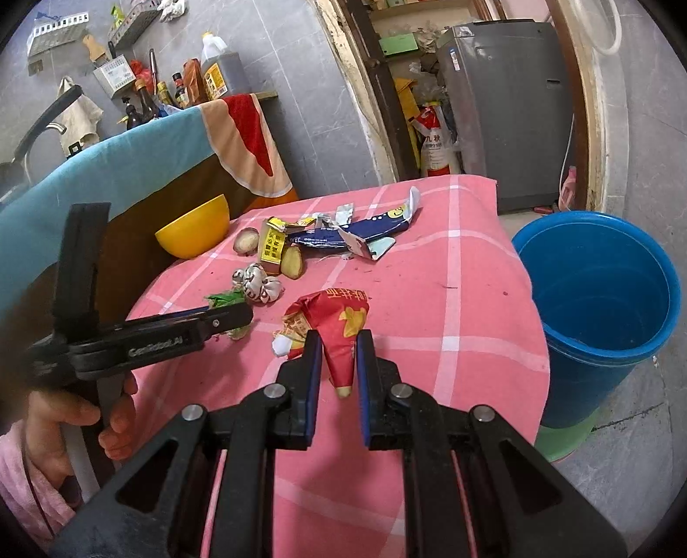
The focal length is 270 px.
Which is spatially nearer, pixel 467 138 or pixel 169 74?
pixel 169 74

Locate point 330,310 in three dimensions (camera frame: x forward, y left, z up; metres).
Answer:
(0.121, 0.006, -0.014)

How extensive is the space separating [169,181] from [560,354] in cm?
60.1

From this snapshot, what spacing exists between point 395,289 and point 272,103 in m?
0.734

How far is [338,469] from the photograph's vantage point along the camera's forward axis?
109mm

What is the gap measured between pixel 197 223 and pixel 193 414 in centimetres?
35.5

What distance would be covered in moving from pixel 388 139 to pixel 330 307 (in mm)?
732

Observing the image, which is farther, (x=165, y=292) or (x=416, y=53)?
(x=416, y=53)

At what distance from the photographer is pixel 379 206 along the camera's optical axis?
12.85 inches

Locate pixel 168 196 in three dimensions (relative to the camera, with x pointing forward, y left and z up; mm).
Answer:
(382, 307, 144)

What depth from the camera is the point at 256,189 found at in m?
0.577

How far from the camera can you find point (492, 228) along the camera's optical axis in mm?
210

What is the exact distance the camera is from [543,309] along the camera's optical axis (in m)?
0.385

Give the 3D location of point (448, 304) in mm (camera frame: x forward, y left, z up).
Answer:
(156, -64, -16)

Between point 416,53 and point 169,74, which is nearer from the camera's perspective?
point 169,74

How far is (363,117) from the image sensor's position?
63.6 centimetres

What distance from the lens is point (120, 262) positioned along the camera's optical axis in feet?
0.996

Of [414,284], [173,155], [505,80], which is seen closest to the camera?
[414,284]

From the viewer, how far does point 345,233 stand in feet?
0.771

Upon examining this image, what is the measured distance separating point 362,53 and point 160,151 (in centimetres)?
61.9

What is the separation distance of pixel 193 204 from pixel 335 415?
0.472 meters

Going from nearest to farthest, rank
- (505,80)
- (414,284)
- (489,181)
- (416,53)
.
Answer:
(414,284), (489,181), (505,80), (416,53)

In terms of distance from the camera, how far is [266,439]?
59mm
